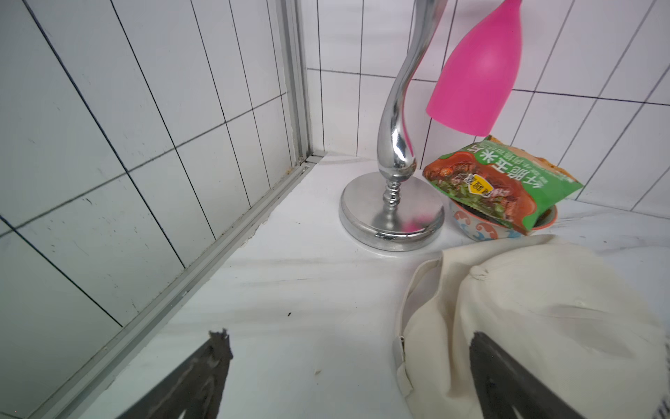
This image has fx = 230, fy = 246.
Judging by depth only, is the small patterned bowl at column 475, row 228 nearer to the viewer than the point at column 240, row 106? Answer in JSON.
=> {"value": true}
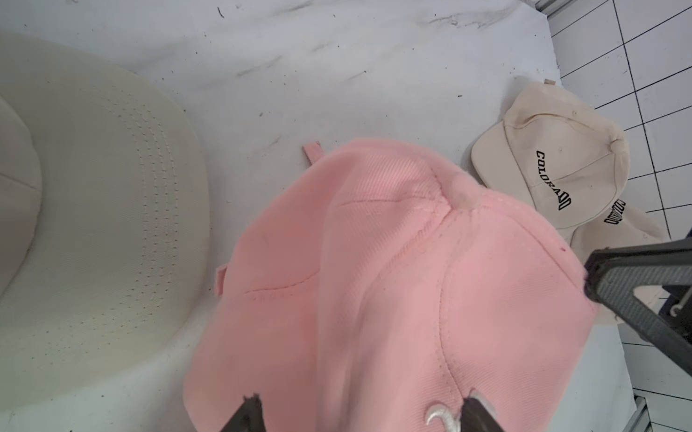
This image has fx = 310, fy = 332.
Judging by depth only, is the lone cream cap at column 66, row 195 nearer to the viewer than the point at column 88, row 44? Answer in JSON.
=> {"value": true}
